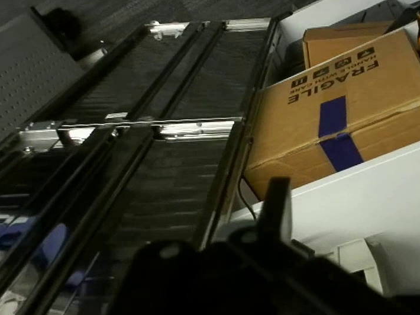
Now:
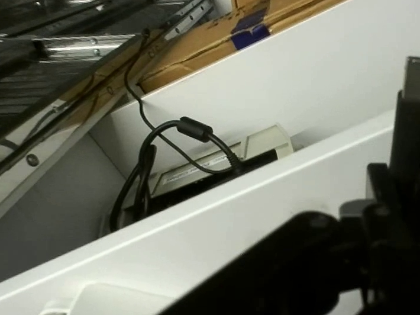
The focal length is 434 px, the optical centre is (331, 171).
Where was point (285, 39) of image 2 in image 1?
[375, 172]
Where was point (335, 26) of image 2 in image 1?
[412, 163]
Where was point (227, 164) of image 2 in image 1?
hidden
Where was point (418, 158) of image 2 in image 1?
out of view
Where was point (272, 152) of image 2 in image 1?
[361, 271]
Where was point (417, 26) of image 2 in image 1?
out of view
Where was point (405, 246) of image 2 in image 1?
on the gripper
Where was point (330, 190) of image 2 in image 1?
out of view
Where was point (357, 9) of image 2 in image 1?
out of view
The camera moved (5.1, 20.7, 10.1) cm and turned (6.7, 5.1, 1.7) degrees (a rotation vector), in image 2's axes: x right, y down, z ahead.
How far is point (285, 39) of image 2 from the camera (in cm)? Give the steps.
Same point in image 1: (375, 172)
Lens distortion: small
Corrected for the turn = (375, 172) rotated by (-6.7, -5.1, -1.7) degrees = (337, 222)
Parallax in y = 222 - 39 = 183 px
Pixels from centre = 222 - 171 = 51 px
Depth = (focal length * move down - pixels from centre * move ahead) / parallax = (434 * 20.7 - 51 * 10.1) / 183 = (8983.8 - 515.1) / 183 = 8468.7 / 183 = 46.3 cm
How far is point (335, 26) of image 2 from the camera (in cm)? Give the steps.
Same point in image 1: (412, 163)
Lens distortion: small
Corrected for the turn = (412, 163) rotated by (-6.7, -5.1, -1.7) degrees = (373, 212)
Parallax in y = 212 - 26 = 186 px
Pixels from centre = 212 - 171 = 41 px
Depth = (focal length * move down - pixels from centre * move ahead) / parallax = (434 * 20.7 - 41 * 10.1) / 186 = (8983.8 - 414.1) / 186 = 8569.7 / 186 = 46.1 cm
